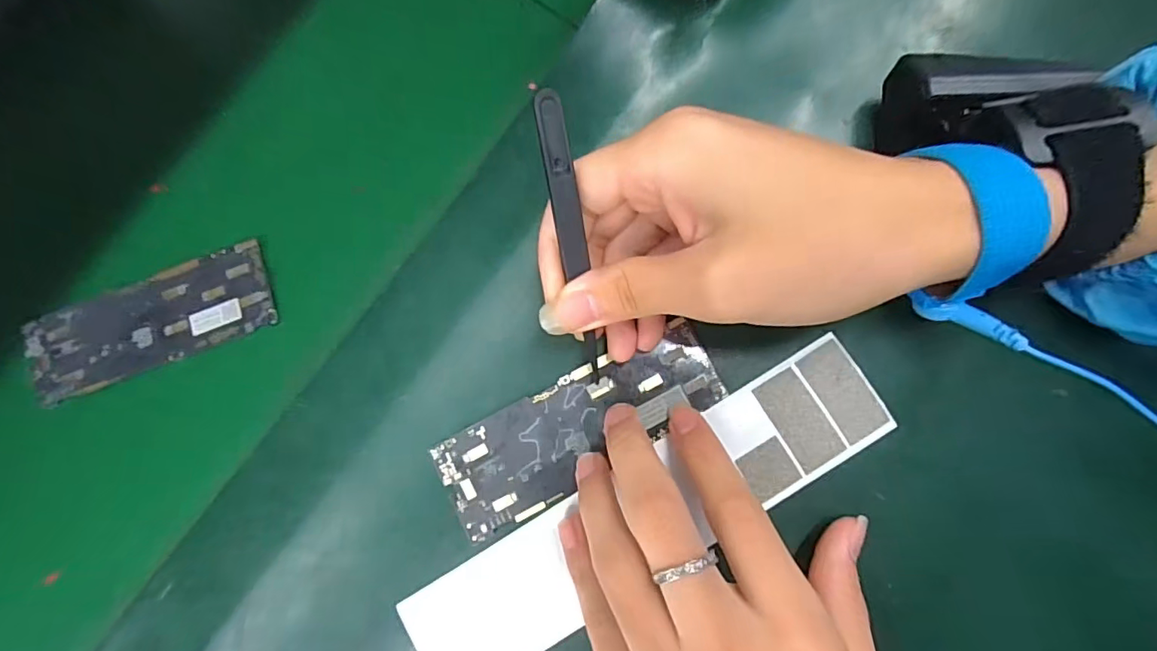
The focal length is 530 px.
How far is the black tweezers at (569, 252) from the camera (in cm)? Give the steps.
Opposite edges: (545, 87), (595, 380)
Actual size parallel to the image plane ≈ 11.1 cm
Size in the image = √((595 − 545)² + (380 − 87)²) = 297 px
Distance from the camera = focal length × actual size / size in the image = 530 × 11.1 / 297 = 19.8 cm
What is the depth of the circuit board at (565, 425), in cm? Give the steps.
Opposite edges: (451, 500), (708, 354)
Actual size parallel to the image plane ≈ 12.7 cm
Size in the image = √((708 − 451)² + (500 − 354)²) = 296 px
Distance from the camera = focal length × actual size / size in the image = 530 × 12.7 / 296 = 22.7 cm
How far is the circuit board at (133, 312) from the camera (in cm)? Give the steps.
Opposite edges: (28, 367), (268, 277)
Actual size parallel to the image plane ≈ 12.2 cm
Size in the image = √((268 − 28)² + (367 − 277)²) = 256 px
Distance from the camera = focal length × actual size / size in the image = 530 × 12.2 / 256 = 25.3 cm
